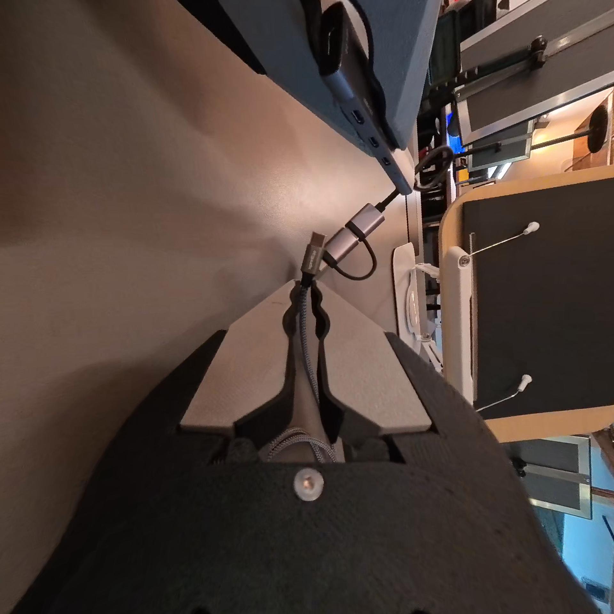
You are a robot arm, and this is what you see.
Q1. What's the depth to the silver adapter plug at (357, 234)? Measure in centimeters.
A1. 17.4 cm

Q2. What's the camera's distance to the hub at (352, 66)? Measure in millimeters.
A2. 86 mm

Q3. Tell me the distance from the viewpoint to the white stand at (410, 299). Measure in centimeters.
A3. 44.2 cm

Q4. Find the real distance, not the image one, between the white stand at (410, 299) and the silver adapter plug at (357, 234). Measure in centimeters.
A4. 30.6 cm

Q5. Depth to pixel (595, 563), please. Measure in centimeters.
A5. 469.7 cm

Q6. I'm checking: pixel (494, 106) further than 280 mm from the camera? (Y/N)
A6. Y

